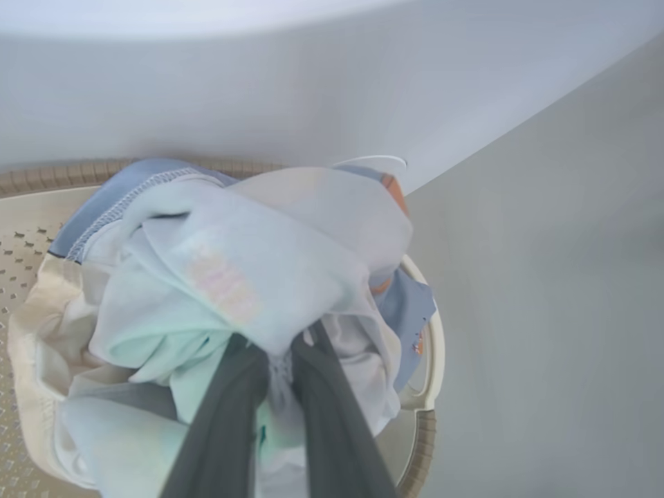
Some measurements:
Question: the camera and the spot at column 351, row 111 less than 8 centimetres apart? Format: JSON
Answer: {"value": false}

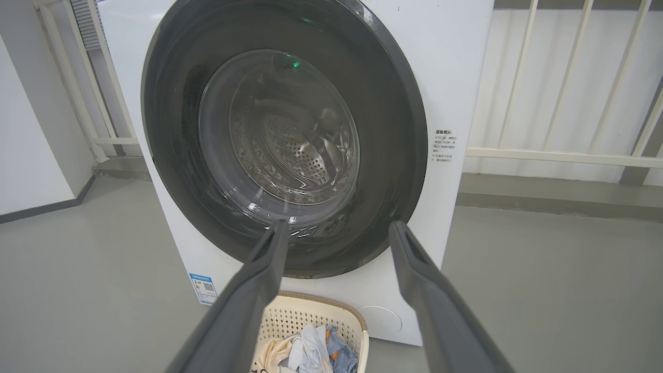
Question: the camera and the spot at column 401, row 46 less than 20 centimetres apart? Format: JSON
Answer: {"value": false}

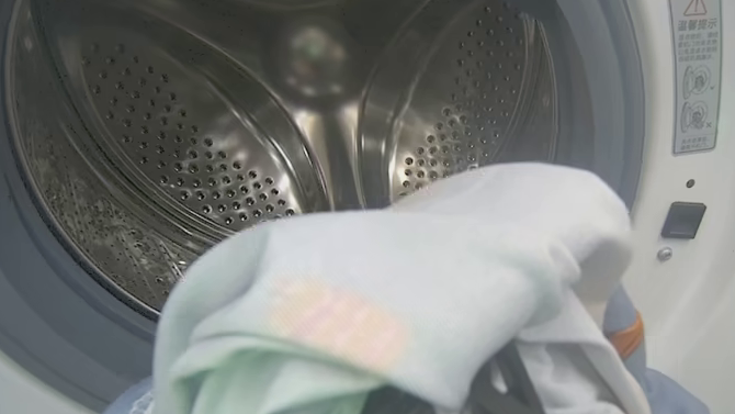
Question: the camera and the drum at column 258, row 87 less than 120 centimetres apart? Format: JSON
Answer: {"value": true}

